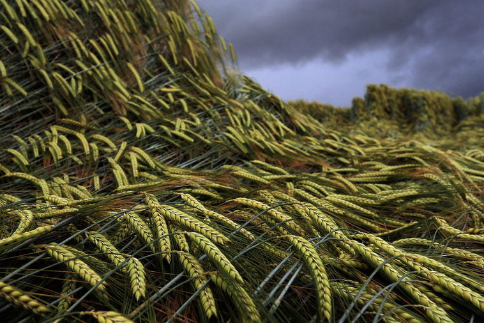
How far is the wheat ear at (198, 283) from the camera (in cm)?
30.4
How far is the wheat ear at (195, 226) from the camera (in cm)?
34.4
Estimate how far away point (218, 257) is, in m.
0.288
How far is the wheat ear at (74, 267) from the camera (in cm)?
31.1
